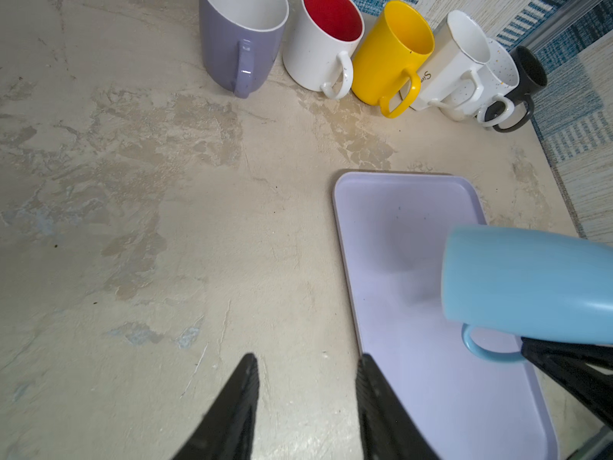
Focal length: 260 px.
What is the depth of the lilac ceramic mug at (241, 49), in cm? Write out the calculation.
Physical span ≈ 8.1 cm
Edges: (202, 49), (278, 49)
Span in pixels = 278 − 202 = 76 px
Distance from the camera = focal length × physical span / span in pixels = 260 × 8.1 / 76 = 27.7 cm
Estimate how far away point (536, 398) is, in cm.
35.4
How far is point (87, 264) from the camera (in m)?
0.216
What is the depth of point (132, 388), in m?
0.204
